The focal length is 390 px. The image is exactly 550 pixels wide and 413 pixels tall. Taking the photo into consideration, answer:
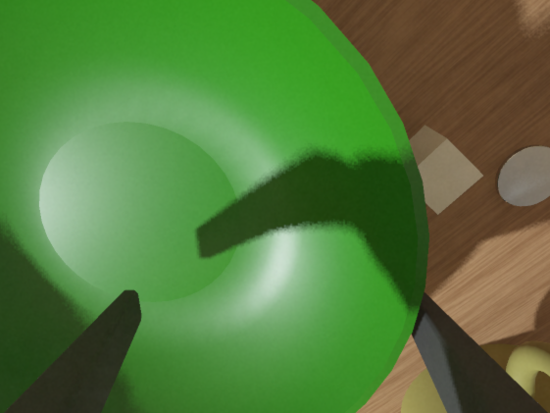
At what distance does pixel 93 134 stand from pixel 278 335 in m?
0.101

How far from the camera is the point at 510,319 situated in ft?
0.578

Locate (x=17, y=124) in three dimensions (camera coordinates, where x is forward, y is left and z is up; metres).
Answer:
(0.129, 0.087, 0.028)

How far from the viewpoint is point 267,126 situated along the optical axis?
0.415ft

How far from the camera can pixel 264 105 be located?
12.1cm

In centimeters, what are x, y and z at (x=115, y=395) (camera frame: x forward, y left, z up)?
(16.1, 6.6, -7.8)

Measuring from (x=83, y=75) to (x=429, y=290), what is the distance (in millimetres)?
155

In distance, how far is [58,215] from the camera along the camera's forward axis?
5.75 inches

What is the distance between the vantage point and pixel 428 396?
178 millimetres

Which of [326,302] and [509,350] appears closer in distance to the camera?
[326,302]

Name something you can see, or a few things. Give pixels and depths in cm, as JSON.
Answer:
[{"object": "block", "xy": [441, 169], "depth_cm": 12.7}, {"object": "coin", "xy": [529, 175], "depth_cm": 14.6}, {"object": "bowl", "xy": [175, 199], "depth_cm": 14.5}]

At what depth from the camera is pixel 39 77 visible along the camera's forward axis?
0.395 ft

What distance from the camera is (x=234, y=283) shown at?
160 millimetres

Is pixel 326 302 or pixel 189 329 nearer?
pixel 326 302

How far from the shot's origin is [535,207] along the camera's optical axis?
0.154 metres

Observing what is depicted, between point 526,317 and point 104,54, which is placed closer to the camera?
point 104,54

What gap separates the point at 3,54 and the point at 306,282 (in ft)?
0.397

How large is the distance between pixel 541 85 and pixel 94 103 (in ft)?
0.491
